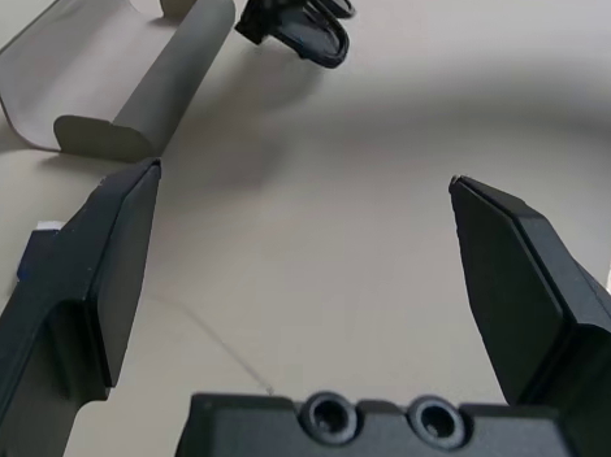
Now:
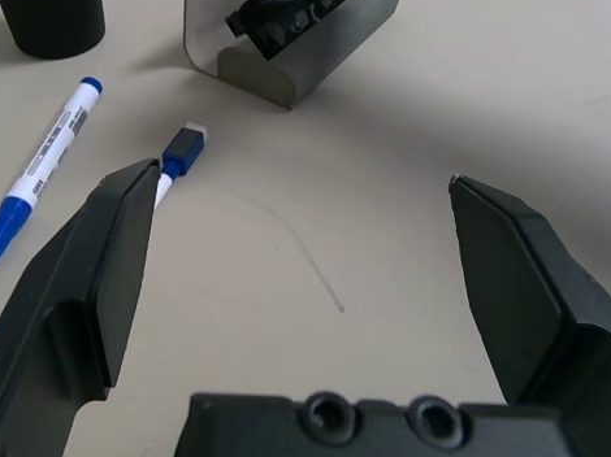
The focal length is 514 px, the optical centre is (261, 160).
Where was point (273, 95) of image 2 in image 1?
[130, 157]
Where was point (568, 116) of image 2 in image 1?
[432, 91]
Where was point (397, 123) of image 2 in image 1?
[271, 149]
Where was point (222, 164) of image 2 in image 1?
hidden
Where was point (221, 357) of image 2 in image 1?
out of view
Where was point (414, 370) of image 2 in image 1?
hidden
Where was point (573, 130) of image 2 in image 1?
[441, 105]
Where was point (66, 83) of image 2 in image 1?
out of view
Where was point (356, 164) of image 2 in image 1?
[242, 210]
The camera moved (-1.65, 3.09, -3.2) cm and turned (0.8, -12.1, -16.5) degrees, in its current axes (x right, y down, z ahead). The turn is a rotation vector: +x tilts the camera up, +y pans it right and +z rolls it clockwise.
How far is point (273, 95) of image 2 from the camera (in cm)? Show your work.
In image 1: (130, 157)
Lens distortion: small
Without the rotation = (130, 157) rotated by (-0.8, 12.1, 16.5) degrees = (245, 143)
Parallax in y = 143 - 95 = 48 px
Pixels from centre = 143 - 160 = -17 px
Depth = (focal length * move down - pixels from centre * move ahead) / parallax = (514 * 3.09 - (-17) * (-3.2)) / 48 = (1588.26 - 54.4) / 48 = 1533.86 / 48 = 32.0 cm
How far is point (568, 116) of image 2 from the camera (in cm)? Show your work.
In image 1: (432, 91)
Lens distortion: small
Without the rotation = (432, 91) rotated by (-0.8, 12.1, 16.5) degrees = (575, 165)
Parallax in y = 165 - 116 = 49 px
Pixels from centre = 165 - 160 = 5 px
Depth = (focal length * move down - pixels from centre * move ahead) / parallax = (514 * 3.09 - 5 * (-3.2)) / 49 = (1588.26 - (-16)) / 49 = 1604.26 / 49 = 32.7 cm
